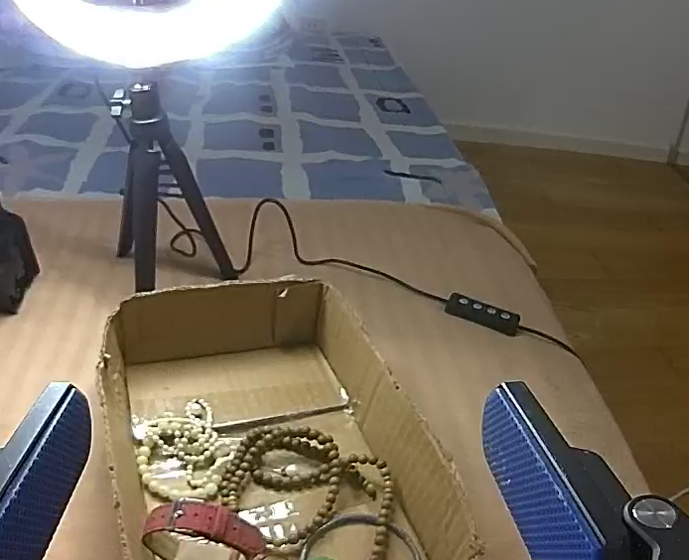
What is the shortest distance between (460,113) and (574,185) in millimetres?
414

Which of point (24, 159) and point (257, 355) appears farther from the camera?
point (24, 159)

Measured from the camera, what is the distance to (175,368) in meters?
0.449

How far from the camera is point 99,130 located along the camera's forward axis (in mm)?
856

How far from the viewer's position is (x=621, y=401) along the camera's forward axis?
0.970 meters

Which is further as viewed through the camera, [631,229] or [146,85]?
[631,229]

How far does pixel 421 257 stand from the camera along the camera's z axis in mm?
638

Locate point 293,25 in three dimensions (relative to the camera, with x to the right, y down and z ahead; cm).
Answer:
(-9.8, -51.7, 116.7)

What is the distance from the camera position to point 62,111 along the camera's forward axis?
2.953ft

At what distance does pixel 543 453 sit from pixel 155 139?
0.426m

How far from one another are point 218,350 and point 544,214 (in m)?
1.234

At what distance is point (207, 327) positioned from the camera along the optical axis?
1.499 feet

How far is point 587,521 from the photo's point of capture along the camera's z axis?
0.082m

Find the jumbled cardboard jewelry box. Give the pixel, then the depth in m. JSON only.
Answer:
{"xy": [424, 466], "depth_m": 0.351}

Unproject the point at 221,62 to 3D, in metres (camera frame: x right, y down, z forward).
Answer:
(-0.253, -0.454, 1.202)

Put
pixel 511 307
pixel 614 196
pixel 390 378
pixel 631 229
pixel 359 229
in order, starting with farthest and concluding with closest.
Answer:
1. pixel 614 196
2. pixel 631 229
3. pixel 359 229
4. pixel 511 307
5. pixel 390 378

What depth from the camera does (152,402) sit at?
1.367ft

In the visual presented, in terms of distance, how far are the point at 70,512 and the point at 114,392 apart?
3.40 inches
